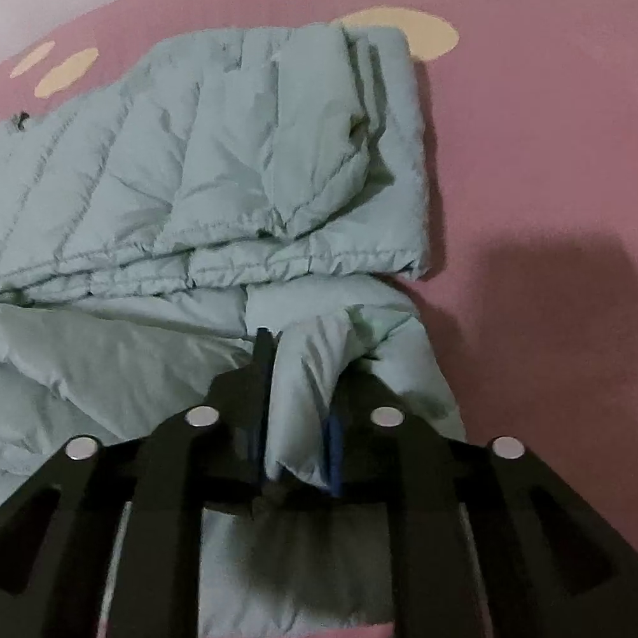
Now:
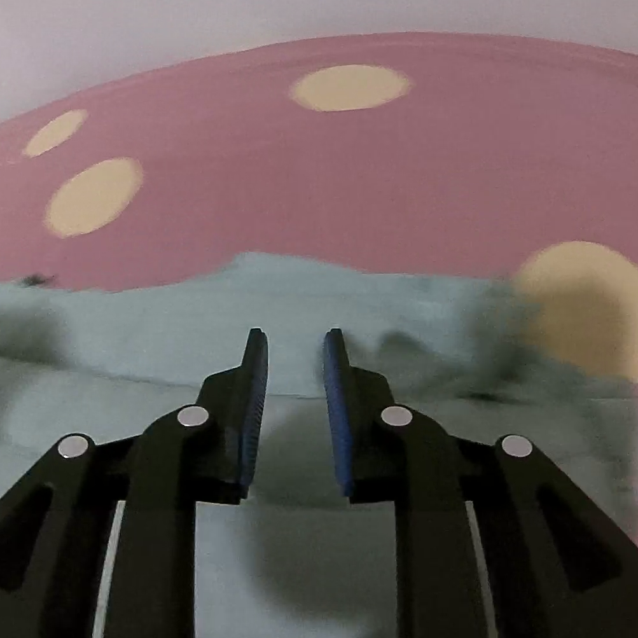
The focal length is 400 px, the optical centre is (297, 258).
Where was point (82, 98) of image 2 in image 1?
[50, 35]
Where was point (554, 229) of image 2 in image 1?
[360, 6]
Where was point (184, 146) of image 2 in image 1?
[128, 29]
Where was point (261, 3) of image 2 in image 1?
out of view
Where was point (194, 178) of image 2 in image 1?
[135, 39]
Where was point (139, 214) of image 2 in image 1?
[99, 65]
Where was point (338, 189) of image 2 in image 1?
[221, 19]
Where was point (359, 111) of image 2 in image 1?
out of view
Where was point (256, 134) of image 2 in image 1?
[175, 11]
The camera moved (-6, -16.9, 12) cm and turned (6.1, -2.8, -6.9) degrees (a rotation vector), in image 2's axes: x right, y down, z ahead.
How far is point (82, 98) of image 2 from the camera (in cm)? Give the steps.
Match in image 1: (50, 35)
Lens distortion: too large to triangulate
Depth ≈ 52.8 cm
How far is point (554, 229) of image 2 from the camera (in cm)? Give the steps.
Match in image 1: (360, 6)
Lens distortion: too large to triangulate
Depth ≈ 20.9 cm
